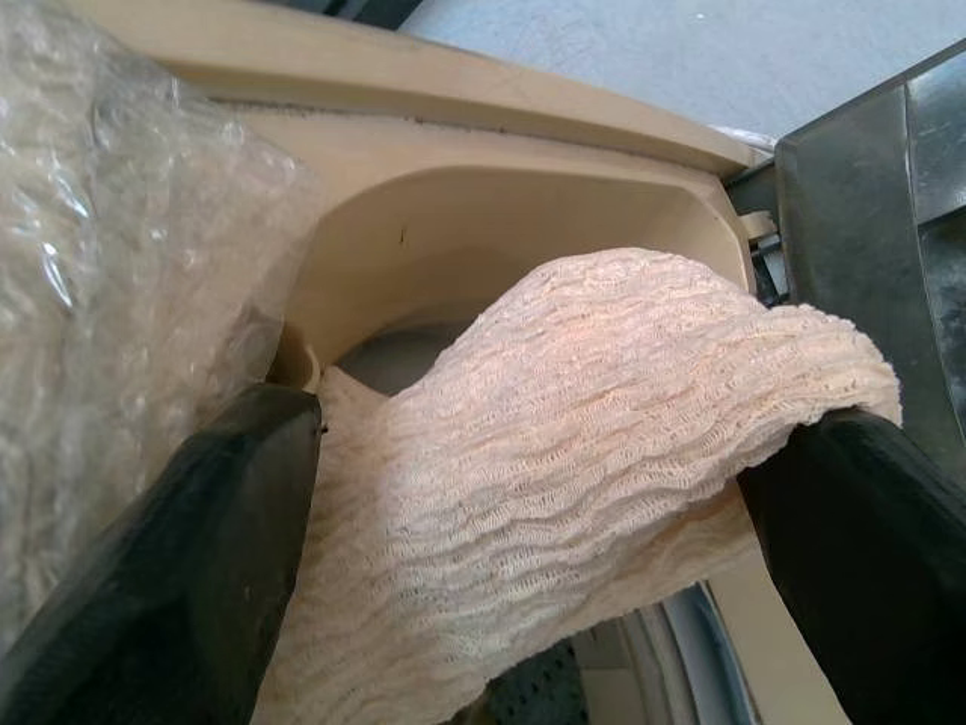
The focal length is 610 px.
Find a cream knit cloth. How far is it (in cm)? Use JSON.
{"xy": [606, 453], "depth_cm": 8.2}
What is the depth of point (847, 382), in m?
0.078
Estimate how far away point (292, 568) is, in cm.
8.6
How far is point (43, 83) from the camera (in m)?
0.074
